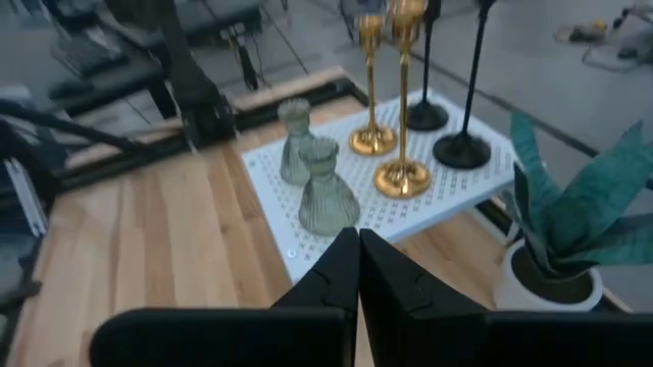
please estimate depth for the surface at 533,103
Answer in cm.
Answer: The depth is 224.0 cm.
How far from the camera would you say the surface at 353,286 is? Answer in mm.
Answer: About 66 mm from the camera.
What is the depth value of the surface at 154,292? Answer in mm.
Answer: I'd say 511 mm.
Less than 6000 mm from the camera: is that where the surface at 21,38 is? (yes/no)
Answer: yes
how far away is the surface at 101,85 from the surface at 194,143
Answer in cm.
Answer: Straight line: 46.4 cm.
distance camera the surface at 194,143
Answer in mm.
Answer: It's roughly 764 mm from the lens.
